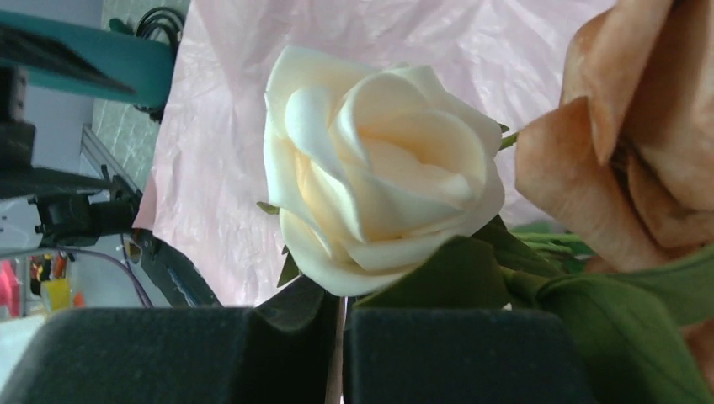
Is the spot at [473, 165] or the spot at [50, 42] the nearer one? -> spot at [473, 165]
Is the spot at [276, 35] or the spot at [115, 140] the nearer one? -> spot at [276, 35]
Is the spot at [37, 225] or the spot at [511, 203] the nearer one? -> spot at [511, 203]
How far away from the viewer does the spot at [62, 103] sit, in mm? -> 757
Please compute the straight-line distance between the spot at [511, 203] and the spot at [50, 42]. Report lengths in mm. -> 391
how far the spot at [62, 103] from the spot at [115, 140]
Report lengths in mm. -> 168
